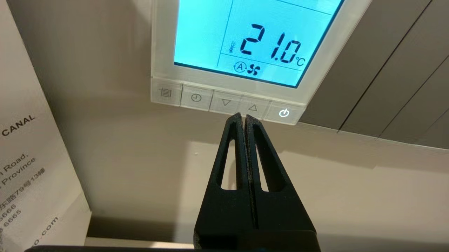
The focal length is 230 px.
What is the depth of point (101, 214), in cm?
24.3
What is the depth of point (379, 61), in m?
0.114
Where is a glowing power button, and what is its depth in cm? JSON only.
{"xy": [284, 112], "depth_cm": 13.0}
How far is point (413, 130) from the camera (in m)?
0.144
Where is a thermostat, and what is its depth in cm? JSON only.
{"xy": [245, 51], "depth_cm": 10.6}
